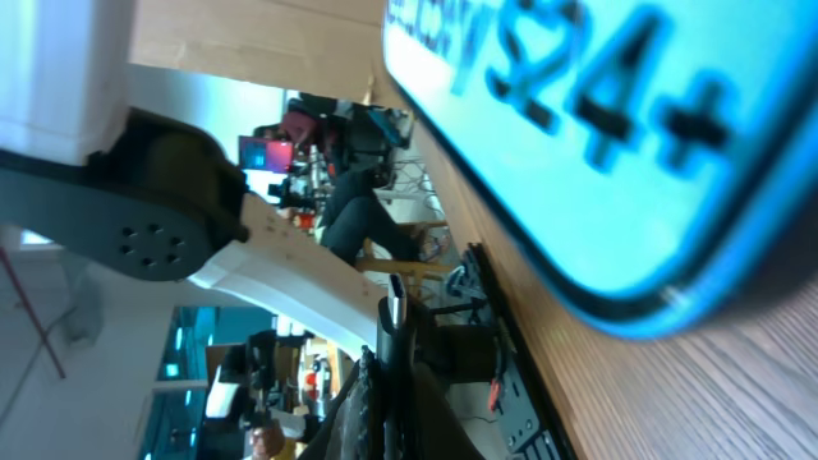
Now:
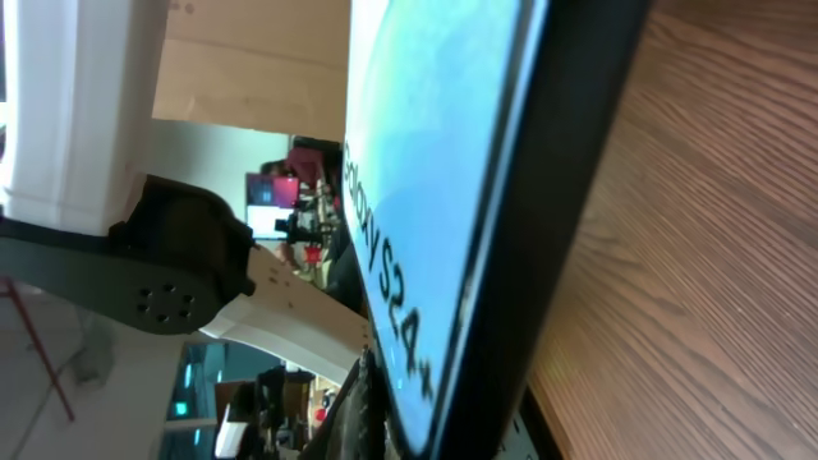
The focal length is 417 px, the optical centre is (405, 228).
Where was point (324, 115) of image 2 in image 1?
[323, 69]
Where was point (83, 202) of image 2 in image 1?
[55, 125]
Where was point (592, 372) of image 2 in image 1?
[600, 338]
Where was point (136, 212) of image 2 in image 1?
[118, 146]
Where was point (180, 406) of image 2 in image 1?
[171, 368]
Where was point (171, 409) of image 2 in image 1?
[162, 370]
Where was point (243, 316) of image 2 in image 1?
[237, 265]
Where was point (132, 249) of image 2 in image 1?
[114, 182]
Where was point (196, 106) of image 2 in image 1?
[187, 53]
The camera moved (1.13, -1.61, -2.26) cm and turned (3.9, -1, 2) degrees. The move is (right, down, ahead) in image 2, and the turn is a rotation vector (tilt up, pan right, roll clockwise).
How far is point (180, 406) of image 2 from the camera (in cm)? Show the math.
In image 1: (171, 368)
Lens distortion: small
Without the rotation = (171, 368) rotated by (-3.9, 1, -2) degrees = (180, 407)
Parallax in y = 407 - 406 = 1 px, too small to triangulate
Depth ≈ 409.8 cm
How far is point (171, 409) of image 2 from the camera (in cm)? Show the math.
In image 1: (162, 370)
Lens distortion: small
Without the rotation = (162, 370) rotated by (-3.9, 1, -2) degrees = (171, 409)
Parallax in x = 171 - 171 = 0 px, too small to triangulate
Depth ≈ 406.3 cm
